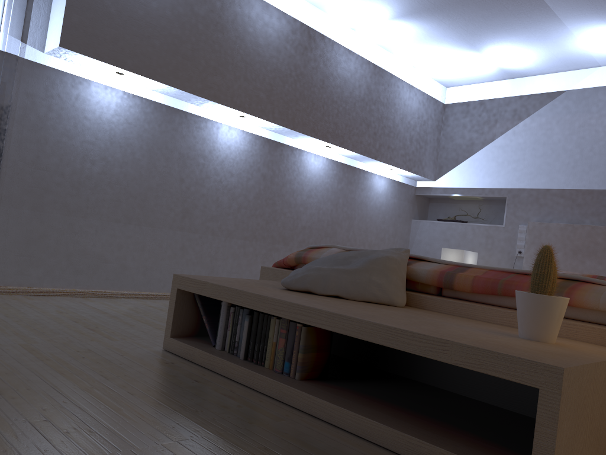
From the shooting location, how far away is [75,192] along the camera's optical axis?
3147 millimetres

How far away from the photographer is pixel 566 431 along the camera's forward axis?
3.58ft

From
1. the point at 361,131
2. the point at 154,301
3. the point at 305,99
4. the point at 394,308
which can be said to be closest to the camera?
the point at 394,308

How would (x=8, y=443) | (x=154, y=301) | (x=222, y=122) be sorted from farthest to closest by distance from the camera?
1. (x=222, y=122)
2. (x=154, y=301)
3. (x=8, y=443)

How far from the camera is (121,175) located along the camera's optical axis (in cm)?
334

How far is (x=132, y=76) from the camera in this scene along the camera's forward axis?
3.20 m

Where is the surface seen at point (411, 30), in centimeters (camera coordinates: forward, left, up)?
(433, -90, 163)

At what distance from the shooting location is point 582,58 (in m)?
4.43

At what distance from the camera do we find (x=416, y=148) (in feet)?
17.3

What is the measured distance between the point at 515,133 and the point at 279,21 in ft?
8.35

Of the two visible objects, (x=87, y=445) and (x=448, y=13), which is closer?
(x=87, y=445)

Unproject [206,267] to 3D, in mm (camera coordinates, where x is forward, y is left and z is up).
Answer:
(3847, 705, -293)

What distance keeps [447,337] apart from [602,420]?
0.42 metres

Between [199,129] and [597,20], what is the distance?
2952mm

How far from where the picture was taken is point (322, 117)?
4283 millimetres

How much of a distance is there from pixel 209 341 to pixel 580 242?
354 cm

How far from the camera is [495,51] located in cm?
453

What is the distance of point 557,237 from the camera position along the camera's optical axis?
14.8 feet

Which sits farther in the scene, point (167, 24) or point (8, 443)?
point (167, 24)

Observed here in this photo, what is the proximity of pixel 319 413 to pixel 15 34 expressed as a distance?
264 centimetres

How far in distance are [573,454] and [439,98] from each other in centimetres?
481

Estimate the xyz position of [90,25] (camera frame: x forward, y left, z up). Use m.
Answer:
(2.93, 1.18, 1.13)

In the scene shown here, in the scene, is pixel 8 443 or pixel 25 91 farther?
pixel 25 91
